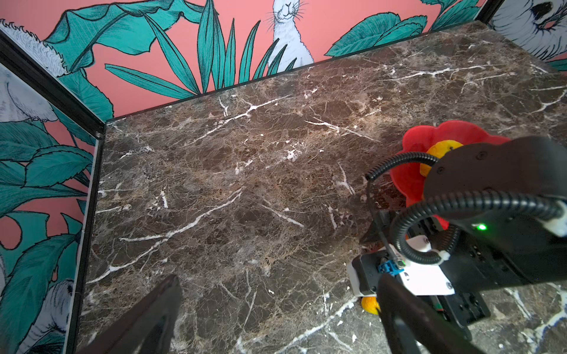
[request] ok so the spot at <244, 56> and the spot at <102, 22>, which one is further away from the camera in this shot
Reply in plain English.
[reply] Probably the spot at <244, 56>.
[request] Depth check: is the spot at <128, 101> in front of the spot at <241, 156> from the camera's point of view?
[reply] no
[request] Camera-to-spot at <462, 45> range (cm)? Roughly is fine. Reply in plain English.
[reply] Around 57 centimetres.
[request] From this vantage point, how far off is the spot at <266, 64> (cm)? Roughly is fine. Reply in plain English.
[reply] I'd say 54 centimetres.
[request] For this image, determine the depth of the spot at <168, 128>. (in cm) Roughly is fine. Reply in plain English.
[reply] 49 centimetres.
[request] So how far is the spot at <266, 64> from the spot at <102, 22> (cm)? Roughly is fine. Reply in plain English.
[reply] Just about 35 centimetres.
